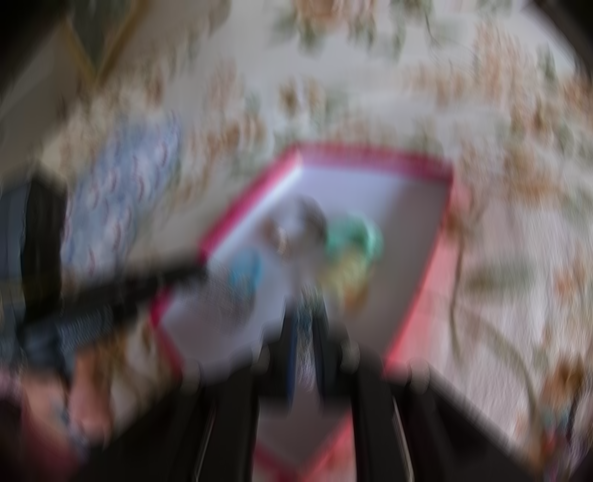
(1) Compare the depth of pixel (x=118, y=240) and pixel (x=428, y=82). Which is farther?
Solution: pixel (x=118, y=240)
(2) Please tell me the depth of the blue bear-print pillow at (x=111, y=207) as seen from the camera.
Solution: 43.4cm
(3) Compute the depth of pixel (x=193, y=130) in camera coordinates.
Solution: 52.8cm
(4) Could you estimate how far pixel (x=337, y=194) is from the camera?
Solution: 25.2cm
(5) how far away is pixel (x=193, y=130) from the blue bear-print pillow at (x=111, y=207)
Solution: 31.3cm
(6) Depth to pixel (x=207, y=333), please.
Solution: 19.9cm
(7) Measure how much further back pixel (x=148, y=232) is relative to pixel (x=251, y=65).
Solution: 9.8cm
